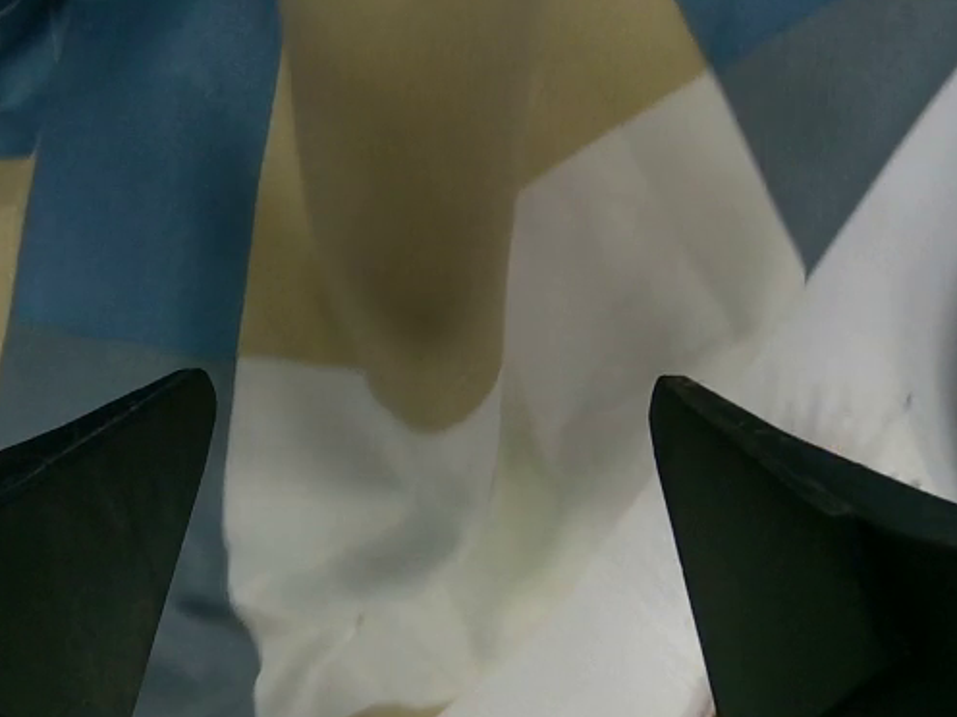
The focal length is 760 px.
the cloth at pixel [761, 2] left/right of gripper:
right
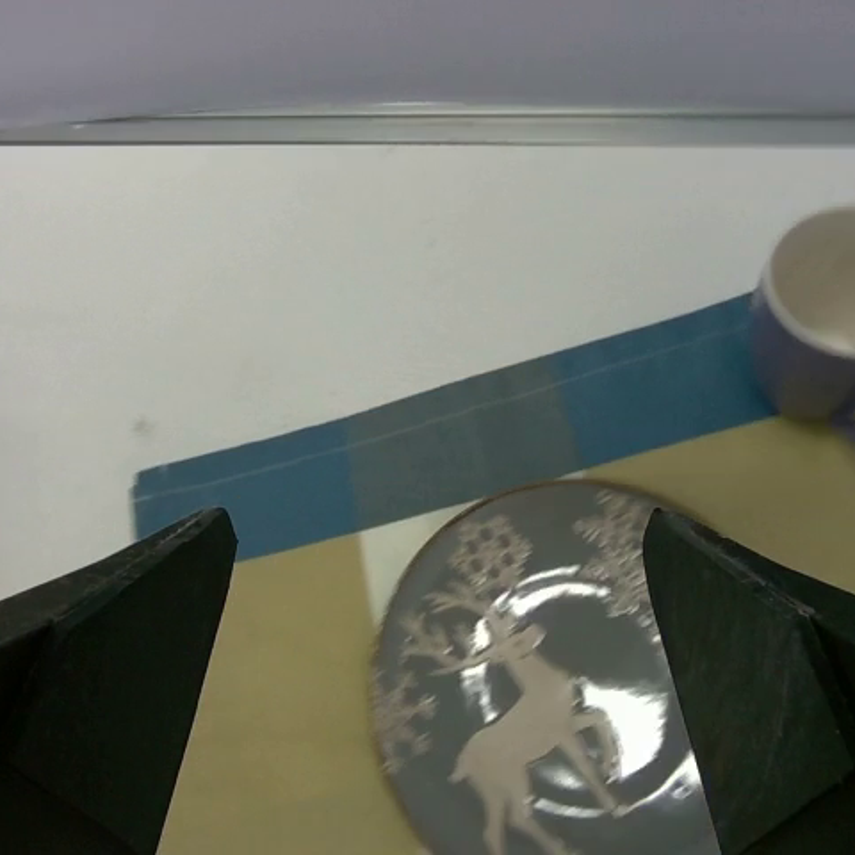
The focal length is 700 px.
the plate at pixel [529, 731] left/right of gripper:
right
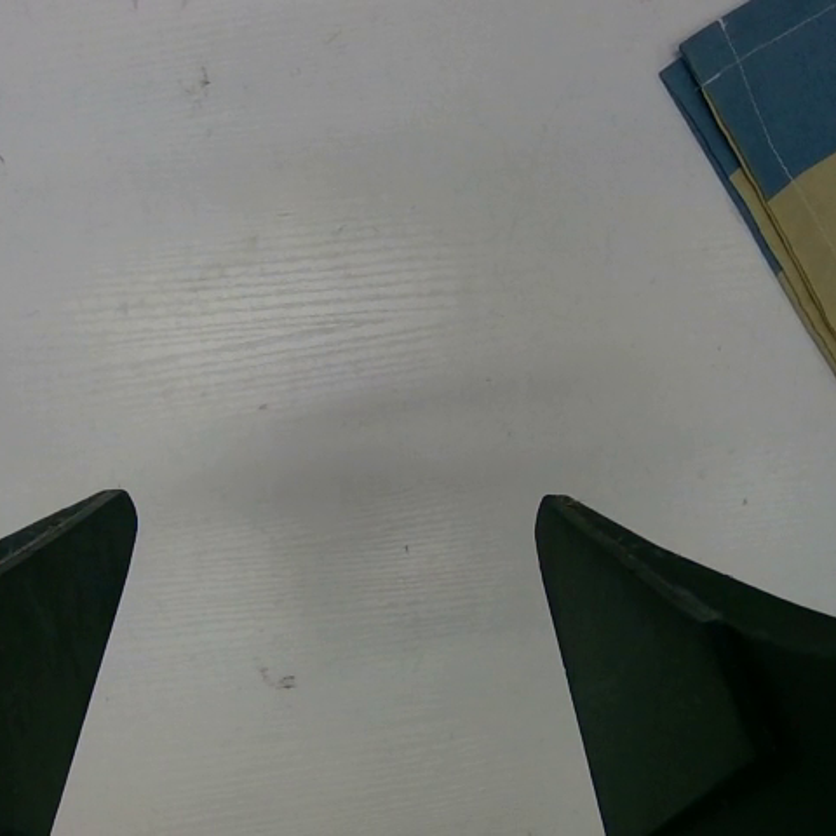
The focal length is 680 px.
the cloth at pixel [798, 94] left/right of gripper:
right
